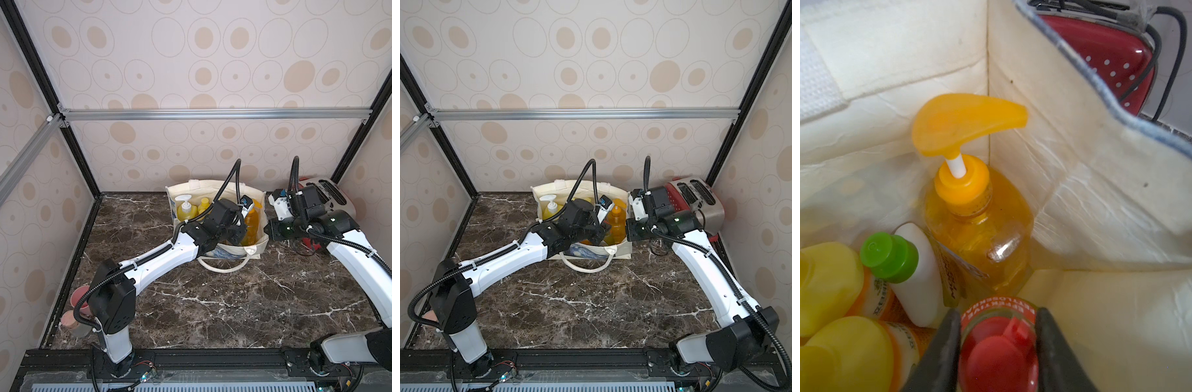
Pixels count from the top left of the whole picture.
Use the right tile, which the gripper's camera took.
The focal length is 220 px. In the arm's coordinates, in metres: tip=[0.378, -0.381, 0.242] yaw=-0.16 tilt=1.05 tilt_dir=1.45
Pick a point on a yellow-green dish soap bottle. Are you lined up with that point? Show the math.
Yellow-green dish soap bottle: at (997, 356)
Spot straight below the gripper: (997, 319)
Gap right in the picture ≈ 0.001 m
Gap up in the picture ≈ -0.012 m
Picture right, in the arm's axes = (cos(yaw), sin(yaw)) = (cos(-0.16), sin(-0.16)) = (0.987, -0.159)
Picture up, in the arm's axes = (-sin(yaw), cos(yaw)) = (0.159, 0.987)
Move = gap right × picture right + gap up × picture up = 0.001 × (0.987, -0.159) + (-0.012) × (0.159, 0.987) = (-0.001, -0.012) m
Target = tip + move = (0.378, -0.381) + (-0.001, -0.012) = (0.377, -0.393) m
Length of the move = √((-0.001)² + (-0.012)²) = 0.012 m
Lined up (within 0.02 m)? 0.012 < 0.02, so yes
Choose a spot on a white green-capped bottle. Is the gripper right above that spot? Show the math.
White green-capped bottle: at (918, 271)
Spot straight below the gripper: (997, 319)
Gap right in the picture ≈ -0.065 m
Gap up in the picture ≈ 0.037 m
Picture right, in the arm's axes = (cos(yaw), sin(yaw)) = (cos(-0.16), sin(-0.16)) = (0.987, -0.159)
Picture up, in the arm's axes = (-sin(yaw), cos(yaw)) = (0.159, 0.987)
Move = gap right × picture right + gap up × picture up = -0.065 × (0.987, -0.159) + 0.037 × (0.159, 0.987) = (-0.058, 0.047) m
Target = tip + move = (0.378, -0.381) + (-0.058, 0.047) = (0.320, -0.334) m
Length of the move = √((-0.058)² + 0.047²) = 0.075 m
Lined up (within 0.02 m)? 0.075 ≥ 0.02, so no
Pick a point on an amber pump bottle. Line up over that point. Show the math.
Amber pump bottle: at (978, 224)
Spot straight below the gripper: (997, 319)
Gap right in the picture ≈ -0.016 m
Gap up in the picture ≈ 0.060 m
Picture right, in the arm's axes = (cos(yaw), sin(yaw)) = (cos(-0.16), sin(-0.16)) = (0.987, -0.159)
Picture up, in the arm's axes = (-sin(yaw), cos(yaw)) = (0.159, 0.987)
Move = gap right × picture right + gap up × picture up = -0.016 × (0.987, -0.159) + 0.060 × (0.159, 0.987) = (-0.006, 0.062) m
Target = tip + move = (0.378, -0.381) + (-0.006, 0.062) = (0.372, -0.319) m
Length of the move = √((-0.006)² + 0.062²) = 0.062 m
Already lined up (within 0.02 m)? 0.062 ≥ 0.02, so no
